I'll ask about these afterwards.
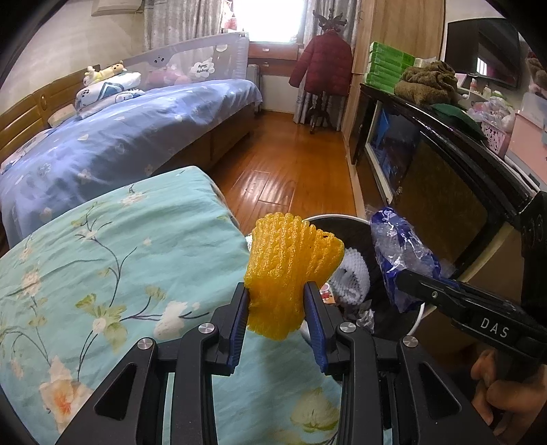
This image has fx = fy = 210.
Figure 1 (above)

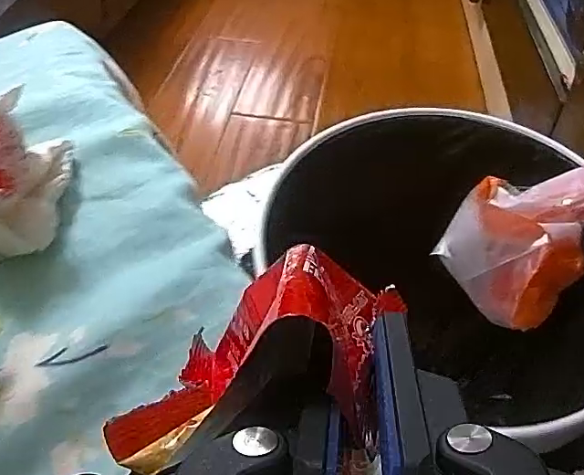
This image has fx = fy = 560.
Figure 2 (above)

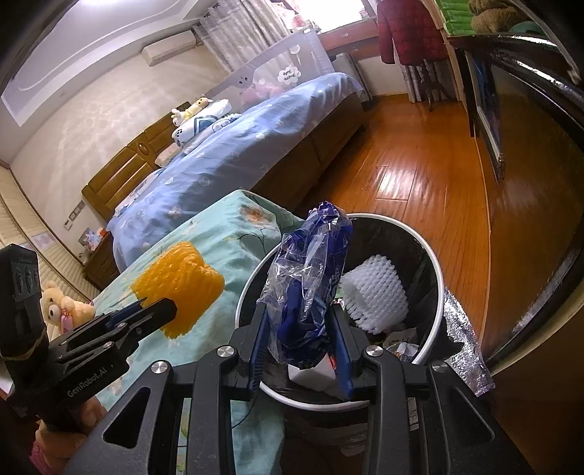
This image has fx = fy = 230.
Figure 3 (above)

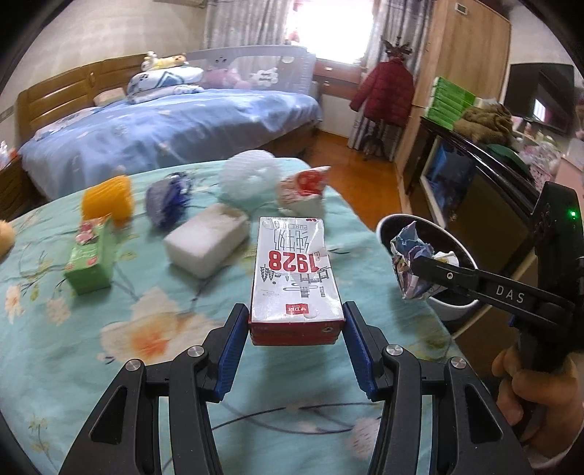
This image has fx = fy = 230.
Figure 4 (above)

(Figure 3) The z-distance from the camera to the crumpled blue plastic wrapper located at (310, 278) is 105 mm.
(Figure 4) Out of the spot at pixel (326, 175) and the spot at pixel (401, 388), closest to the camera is the spot at pixel (401, 388).
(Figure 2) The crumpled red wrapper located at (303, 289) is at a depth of 98 mm.
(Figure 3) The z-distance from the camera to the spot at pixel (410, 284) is 210 mm.
